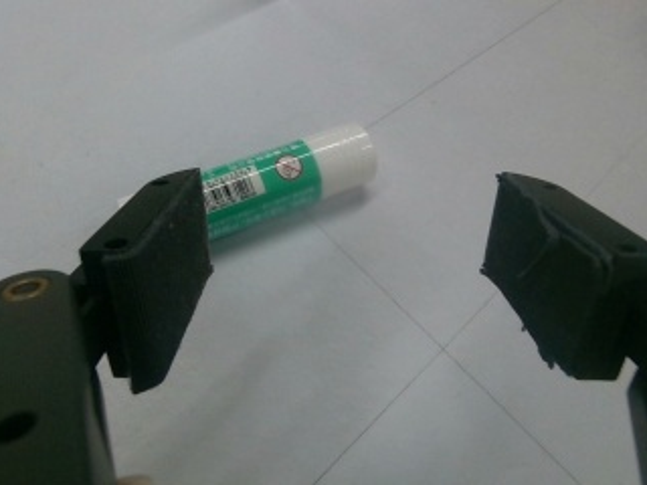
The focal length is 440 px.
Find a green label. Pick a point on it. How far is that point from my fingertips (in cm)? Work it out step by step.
Where the fingertips would meet: at (338, 223), depth ≈ 10.8 cm
Green label: at (267, 184), depth ≈ 15.9 cm
Ahead = object depth − fingertip depth = 15.9 − 10.8 = 5.1 cm
Right of the fingertips ≈ -2.3 cm
Down from the fingertips ≈ -1.6 cm
Straight-line distance = √(ahead² + right² + down²) = √(5.1² + (-2.3)² + (-1.6)²) = 5.8 cm
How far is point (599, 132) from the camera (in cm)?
21.9
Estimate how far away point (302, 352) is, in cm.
15.2
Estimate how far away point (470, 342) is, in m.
0.159
